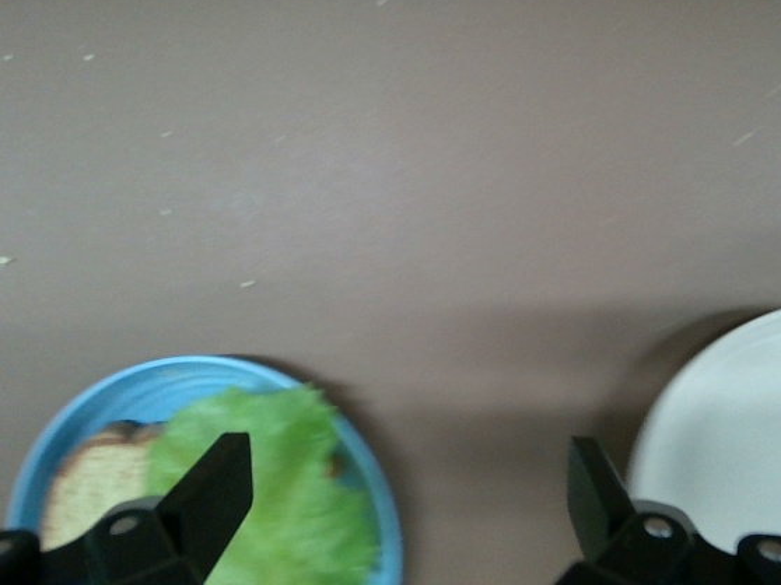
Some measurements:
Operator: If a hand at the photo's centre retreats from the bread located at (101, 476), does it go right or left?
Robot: right
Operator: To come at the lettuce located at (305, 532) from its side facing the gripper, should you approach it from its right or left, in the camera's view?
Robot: right
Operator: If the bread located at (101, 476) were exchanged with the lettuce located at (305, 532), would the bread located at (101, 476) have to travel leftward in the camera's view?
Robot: no
